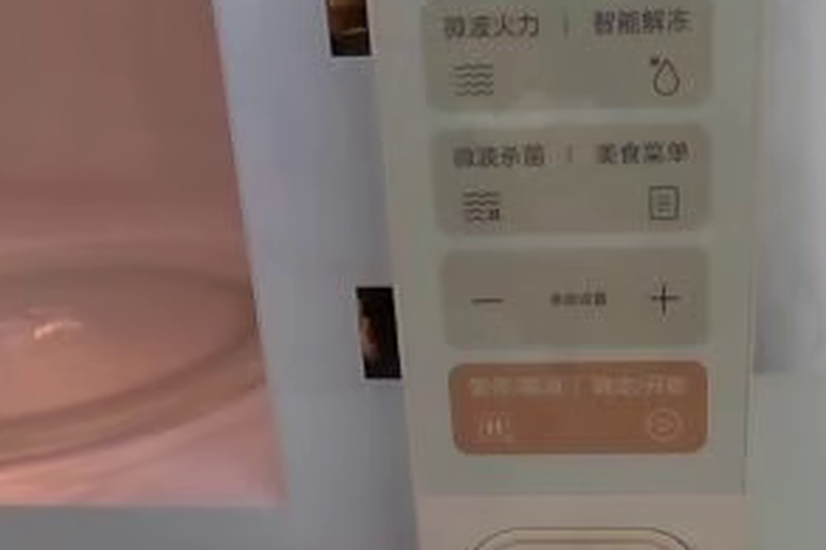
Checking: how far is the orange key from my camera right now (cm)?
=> approximately 25.2cm
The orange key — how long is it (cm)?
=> approximately 5.7cm
